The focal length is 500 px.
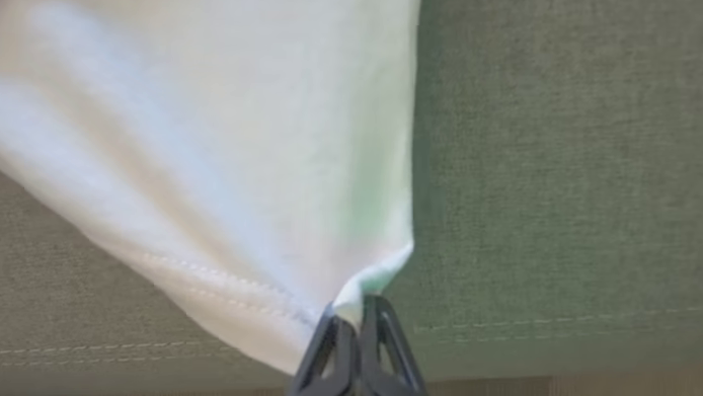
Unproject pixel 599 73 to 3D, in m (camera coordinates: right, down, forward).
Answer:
(0.066, -0.033, 0.136)

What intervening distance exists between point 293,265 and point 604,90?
0.310 ft

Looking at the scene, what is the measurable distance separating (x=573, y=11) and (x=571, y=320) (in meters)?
0.086

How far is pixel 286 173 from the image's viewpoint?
0.126 m

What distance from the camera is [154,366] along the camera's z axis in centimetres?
17.9

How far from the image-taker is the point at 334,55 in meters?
0.127

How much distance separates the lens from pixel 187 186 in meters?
0.125

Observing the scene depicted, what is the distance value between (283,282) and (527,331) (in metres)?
0.079

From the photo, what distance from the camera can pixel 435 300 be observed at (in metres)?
0.153

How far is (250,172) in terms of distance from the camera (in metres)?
0.128

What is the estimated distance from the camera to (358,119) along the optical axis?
12.6 cm

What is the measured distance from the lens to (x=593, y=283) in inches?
5.69

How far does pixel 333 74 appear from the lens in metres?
0.127

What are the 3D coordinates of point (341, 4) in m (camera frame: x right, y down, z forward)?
(-0.002, -0.048, 0.127)

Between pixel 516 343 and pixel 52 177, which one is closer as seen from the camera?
pixel 52 177

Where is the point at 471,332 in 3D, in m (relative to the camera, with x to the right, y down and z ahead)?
(0.037, 0.041, 0.152)

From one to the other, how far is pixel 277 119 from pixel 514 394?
0.422 meters

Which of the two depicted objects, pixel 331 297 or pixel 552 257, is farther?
pixel 552 257

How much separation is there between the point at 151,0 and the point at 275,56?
37 millimetres

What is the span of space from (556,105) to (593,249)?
0.042 meters

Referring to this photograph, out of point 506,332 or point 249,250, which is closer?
point 249,250
